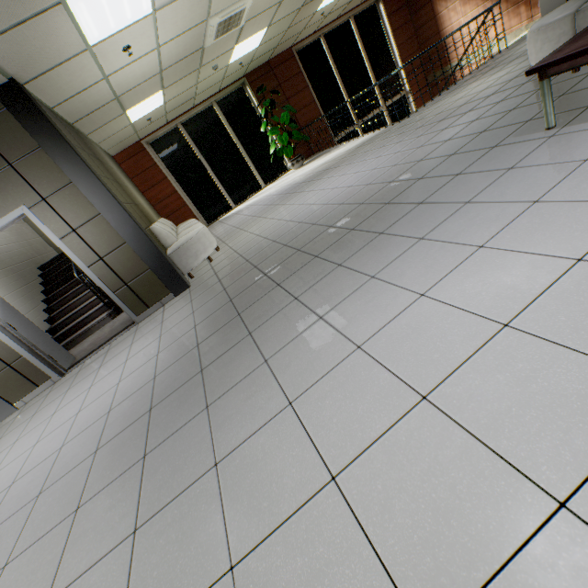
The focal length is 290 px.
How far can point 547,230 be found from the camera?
1.65 m

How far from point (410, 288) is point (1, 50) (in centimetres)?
472

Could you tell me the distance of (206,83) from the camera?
811 cm

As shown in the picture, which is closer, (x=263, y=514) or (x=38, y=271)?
(x=263, y=514)

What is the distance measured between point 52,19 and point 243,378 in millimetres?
4277

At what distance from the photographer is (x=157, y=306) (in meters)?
4.85

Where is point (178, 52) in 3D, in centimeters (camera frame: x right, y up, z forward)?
(-216, 452, 552)

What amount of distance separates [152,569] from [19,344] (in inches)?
182

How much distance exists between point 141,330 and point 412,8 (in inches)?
576

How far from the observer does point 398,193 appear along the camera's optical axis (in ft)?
10.8

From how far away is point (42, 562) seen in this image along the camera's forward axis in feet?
5.46

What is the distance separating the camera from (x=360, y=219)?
10.8 ft

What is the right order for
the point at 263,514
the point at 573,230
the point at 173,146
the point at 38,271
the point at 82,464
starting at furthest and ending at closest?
the point at 173,146, the point at 38,271, the point at 82,464, the point at 573,230, the point at 263,514

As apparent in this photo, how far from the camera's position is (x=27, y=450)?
10.1ft

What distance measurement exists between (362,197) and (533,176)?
1.96 meters

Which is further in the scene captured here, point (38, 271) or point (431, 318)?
point (38, 271)

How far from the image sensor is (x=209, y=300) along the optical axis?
3.81 m

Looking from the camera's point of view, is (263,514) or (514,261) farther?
(514,261)

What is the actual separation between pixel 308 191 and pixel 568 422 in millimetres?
5788

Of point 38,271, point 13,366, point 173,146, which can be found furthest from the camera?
point 173,146

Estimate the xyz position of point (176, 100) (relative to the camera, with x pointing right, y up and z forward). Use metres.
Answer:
(-3.17, 5.23, 7.95)

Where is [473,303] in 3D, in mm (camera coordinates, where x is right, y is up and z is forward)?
(922, -50, 1509)

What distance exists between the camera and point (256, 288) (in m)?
3.29
